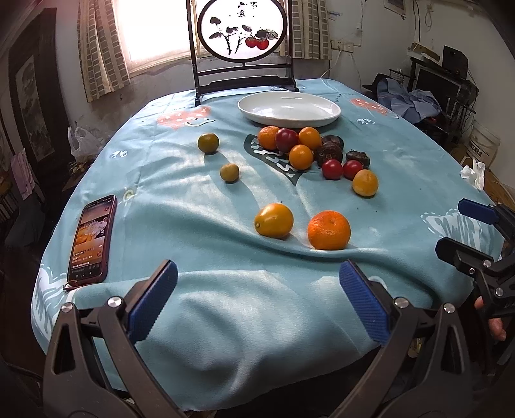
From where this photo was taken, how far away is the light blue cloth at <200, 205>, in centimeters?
Roughly 25.2 centimeters.
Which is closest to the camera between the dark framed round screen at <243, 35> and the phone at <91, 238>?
The phone.
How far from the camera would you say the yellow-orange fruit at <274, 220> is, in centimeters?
Roughly 19.4 centimeters.
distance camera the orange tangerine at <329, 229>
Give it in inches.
Roughly 7.0 inches.
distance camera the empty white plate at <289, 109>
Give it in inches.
Roughly 19.1 inches.
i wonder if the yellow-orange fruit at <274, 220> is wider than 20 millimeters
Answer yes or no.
Yes.
